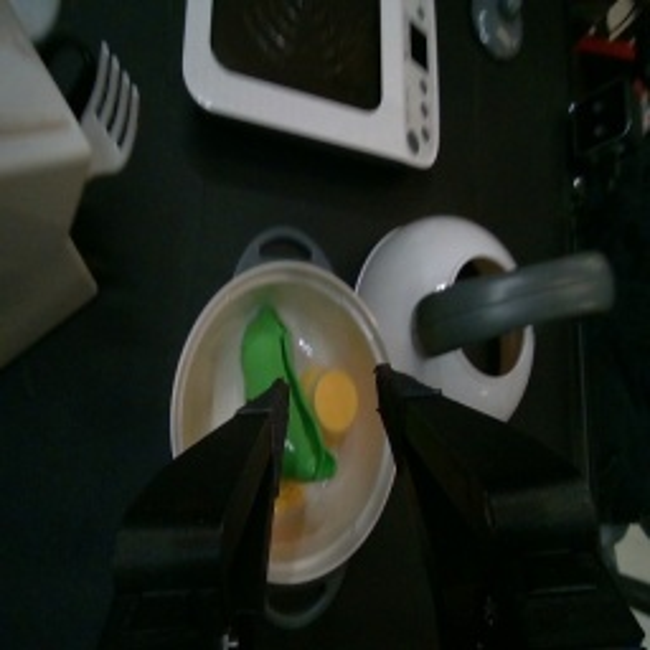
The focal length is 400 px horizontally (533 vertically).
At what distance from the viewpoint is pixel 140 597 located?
2.70 inches

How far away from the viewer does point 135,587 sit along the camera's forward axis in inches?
2.69

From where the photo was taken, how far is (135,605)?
0.223 ft

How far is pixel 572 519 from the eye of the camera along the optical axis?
71mm

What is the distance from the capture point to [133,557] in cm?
6.9

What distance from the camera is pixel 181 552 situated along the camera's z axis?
0.069 metres
